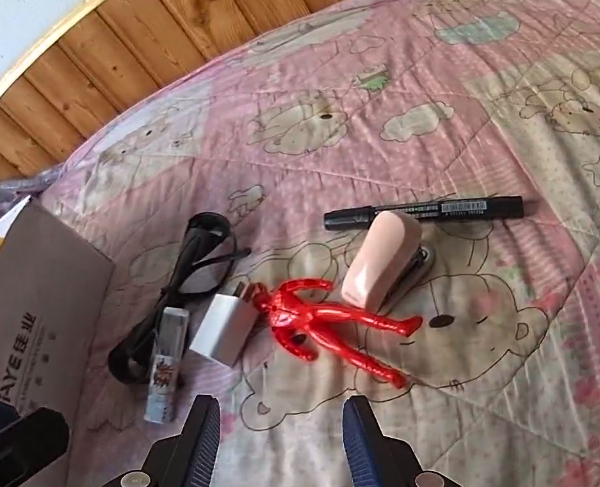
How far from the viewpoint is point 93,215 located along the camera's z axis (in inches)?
18.99

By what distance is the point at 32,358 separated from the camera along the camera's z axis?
0.842 feet

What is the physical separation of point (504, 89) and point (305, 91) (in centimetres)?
21.9

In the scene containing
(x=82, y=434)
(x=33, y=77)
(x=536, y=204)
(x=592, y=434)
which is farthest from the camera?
(x=33, y=77)

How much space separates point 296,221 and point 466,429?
193mm

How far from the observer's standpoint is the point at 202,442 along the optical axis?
9.1 centimetres

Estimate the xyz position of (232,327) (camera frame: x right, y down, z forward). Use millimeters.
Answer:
(-43, 53, 242)

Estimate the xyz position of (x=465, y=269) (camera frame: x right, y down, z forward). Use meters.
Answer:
(0.098, 0.013, 0.219)

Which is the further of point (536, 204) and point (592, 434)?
point (536, 204)

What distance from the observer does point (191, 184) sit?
0.406m

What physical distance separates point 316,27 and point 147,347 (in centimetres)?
50.5

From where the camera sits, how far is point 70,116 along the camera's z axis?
0.614m

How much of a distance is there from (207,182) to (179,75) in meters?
0.324

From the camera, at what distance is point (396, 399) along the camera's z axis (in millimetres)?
190

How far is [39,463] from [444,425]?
0.586 feet

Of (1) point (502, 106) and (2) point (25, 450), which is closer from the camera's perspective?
(2) point (25, 450)

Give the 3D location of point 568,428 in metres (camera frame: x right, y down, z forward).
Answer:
(0.131, 0.081, 0.141)

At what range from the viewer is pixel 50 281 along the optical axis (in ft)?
0.976

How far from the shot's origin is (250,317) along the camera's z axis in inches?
9.82

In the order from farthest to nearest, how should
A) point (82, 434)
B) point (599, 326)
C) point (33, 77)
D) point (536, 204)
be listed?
point (33, 77) → point (82, 434) → point (536, 204) → point (599, 326)

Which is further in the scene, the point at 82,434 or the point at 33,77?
the point at 33,77

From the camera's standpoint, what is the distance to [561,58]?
0.973ft

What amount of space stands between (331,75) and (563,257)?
0.328 metres
